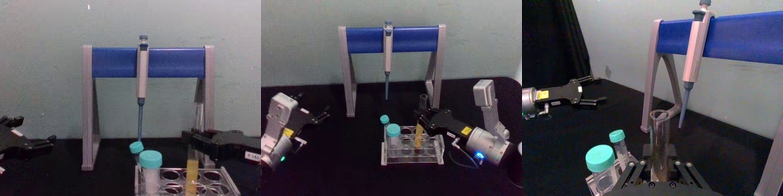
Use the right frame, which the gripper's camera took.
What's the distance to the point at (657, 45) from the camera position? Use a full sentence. The point at (657, 45) sits 0.369 meters from the camera.
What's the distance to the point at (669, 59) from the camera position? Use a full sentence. The point at (669, 59) sits 0.411 meters from the camera.
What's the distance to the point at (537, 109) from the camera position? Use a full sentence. The point at (537, 109) sits 0.349 meters from the camera.
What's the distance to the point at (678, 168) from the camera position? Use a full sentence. The point at (678, 168) sits 0.132 meters from the camera.
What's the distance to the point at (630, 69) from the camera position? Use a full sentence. The point at (630, 69) sits 0.694 meters from the camera.
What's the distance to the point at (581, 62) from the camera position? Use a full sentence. The point at (581, 62) sits 0.942 meters from the camera.
